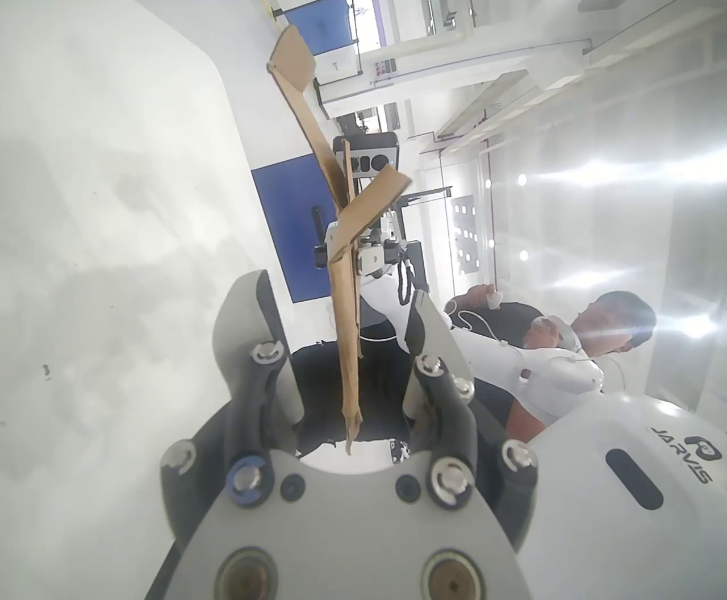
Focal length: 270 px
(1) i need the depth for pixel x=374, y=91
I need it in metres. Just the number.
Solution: 5.10
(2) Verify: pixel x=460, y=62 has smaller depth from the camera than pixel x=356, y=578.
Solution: Nope.
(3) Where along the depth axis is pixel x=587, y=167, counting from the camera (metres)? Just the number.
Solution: 4.17
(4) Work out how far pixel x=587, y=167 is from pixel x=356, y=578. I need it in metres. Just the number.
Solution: 6.03
